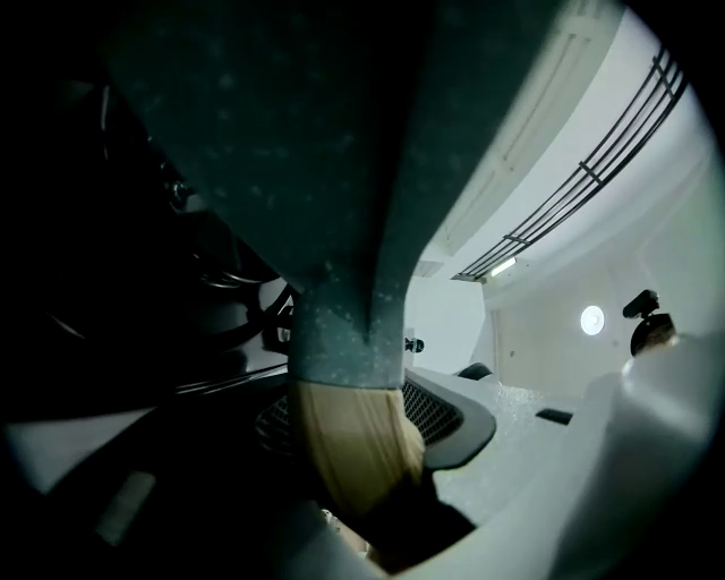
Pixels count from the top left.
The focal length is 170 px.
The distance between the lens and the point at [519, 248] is 2.35 m.
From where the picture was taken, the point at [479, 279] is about 3.65 m away.
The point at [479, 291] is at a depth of 3.48 m.
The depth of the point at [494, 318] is 5.22 m.
